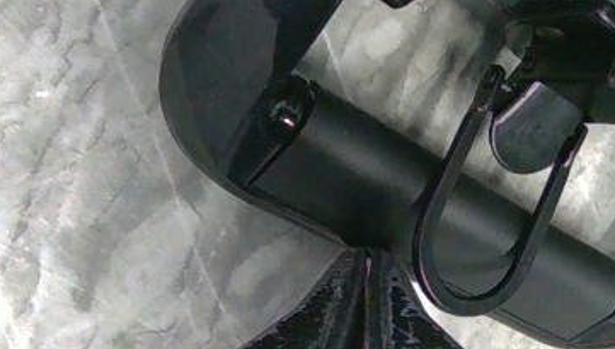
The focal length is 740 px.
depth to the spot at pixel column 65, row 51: 137mm.
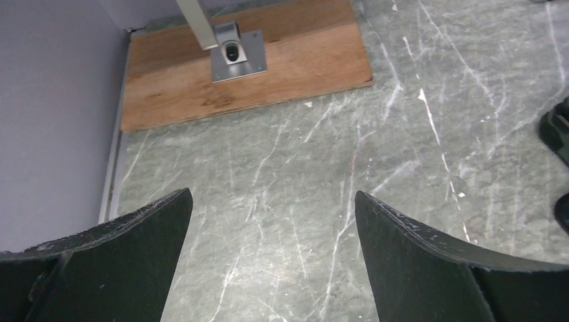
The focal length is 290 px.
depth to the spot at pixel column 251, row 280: 389mm.
